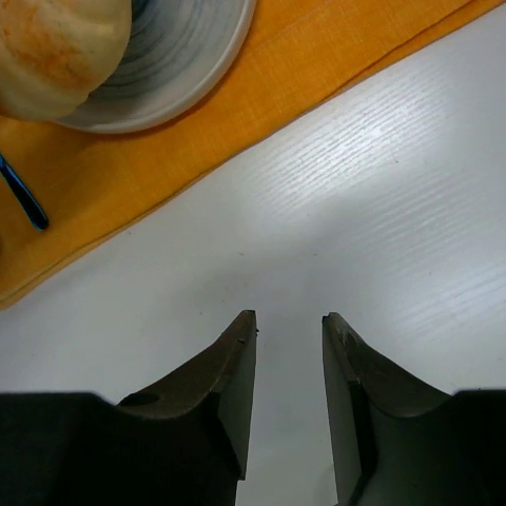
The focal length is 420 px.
- Does the bread at pixel <42, 49> sit on the left-hand side of the gripper in this picture?
= yes
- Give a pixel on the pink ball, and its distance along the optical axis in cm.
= no pink ball in this image
- is the gripper right of the grey-ringed plate at pixel <179, 59>
= yes
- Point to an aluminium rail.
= not visible
